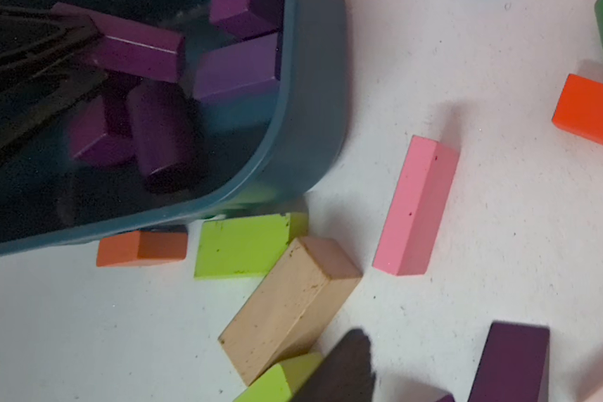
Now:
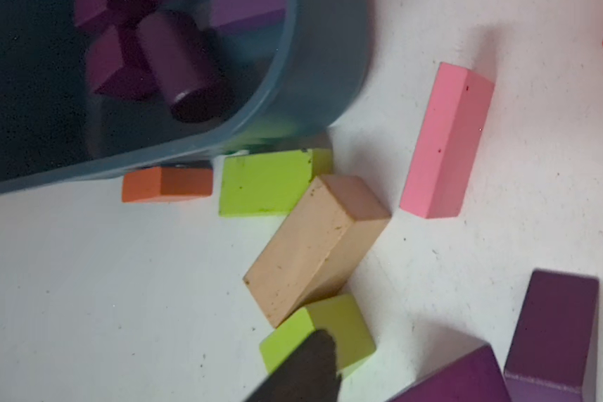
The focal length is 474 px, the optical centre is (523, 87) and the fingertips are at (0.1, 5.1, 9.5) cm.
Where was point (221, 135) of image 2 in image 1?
[214, 198]
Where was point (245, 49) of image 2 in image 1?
[224, 120]
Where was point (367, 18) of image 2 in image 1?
[346, 93]
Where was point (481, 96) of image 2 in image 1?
[448, 165]
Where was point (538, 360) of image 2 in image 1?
out of view
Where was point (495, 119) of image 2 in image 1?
[460, 185]
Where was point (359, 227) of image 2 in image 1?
[333, 285]
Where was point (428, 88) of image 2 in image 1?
[401, 157]
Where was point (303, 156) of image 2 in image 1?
[281, 220]
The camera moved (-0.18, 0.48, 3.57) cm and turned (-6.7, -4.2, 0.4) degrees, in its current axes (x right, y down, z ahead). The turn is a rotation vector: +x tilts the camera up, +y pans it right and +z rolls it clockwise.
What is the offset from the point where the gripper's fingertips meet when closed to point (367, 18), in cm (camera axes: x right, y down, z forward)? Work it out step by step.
Match in image 1: (346, 93)
Lens distortion: small, but non-square pixels can throw off triangulation
Estimated depth ≈ 24.8 cm
Right of the camera ≈ -8.1 cm
Down from the camera ≈ -3.3 cm
From the fingertips = (right, down, depth) − fingertips = (-8.1, -3.3, 24.8) − (0.1, 5.1, 9.5) = (-8.2, -8.4, 15.3) cm
Is that point where the fingertips would close? no
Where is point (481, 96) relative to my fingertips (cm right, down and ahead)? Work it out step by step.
Match in image 1: (448, 165)
Lens distortion: small, but non-square pixels can throw off triangulation
Estimated depth ≈ 21.6 cm
Right of the camera = (x − centre x) × depth / focal length = (481 − 523) × 21.6 / 474 = -1.9 cm
Down from the camera = (y − centre y) × depth / focal length = (96 − 87) × 21.6 / 474 = 0.4 cm
From the fingertips = (right, down, depth) − fingertips = (-1.9, 0.4, 21.6) − (0.1, 5.1, 9.5) = (-2.0, -4.7, 12.1) cm
Is that point where the fingertips would close? no
